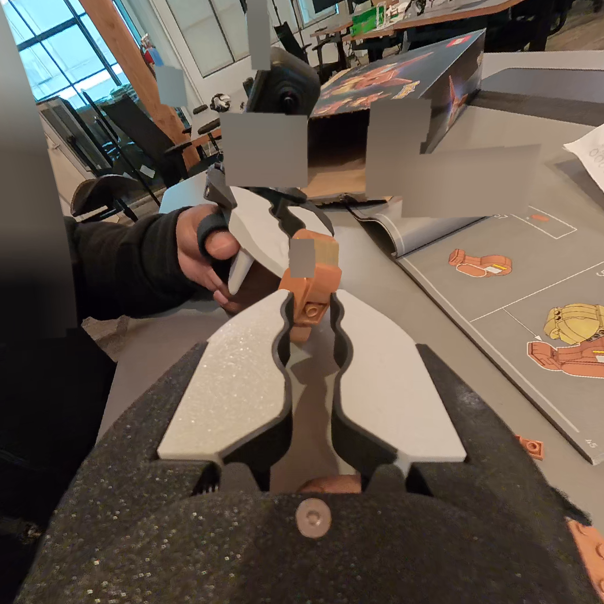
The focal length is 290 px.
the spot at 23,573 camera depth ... 167 millimetres
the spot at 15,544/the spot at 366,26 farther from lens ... the spot at 366,26
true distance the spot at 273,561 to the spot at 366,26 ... 4197 millimetres
